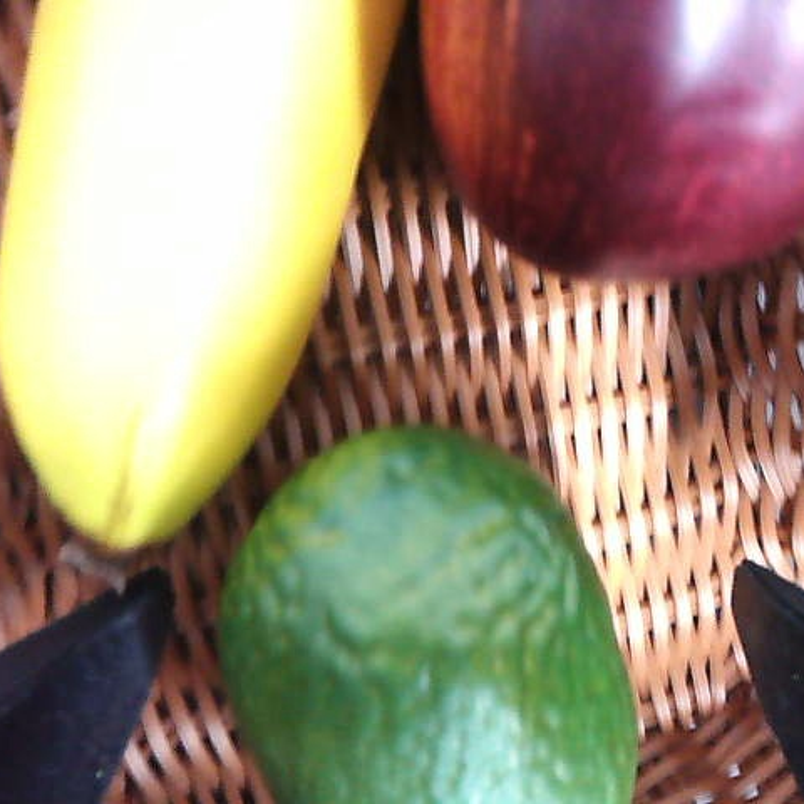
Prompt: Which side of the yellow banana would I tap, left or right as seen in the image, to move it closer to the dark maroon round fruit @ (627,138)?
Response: left

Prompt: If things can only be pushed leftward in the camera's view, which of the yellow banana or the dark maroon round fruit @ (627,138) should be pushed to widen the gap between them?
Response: the yellow banana

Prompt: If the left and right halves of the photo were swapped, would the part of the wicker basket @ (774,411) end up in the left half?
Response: yes

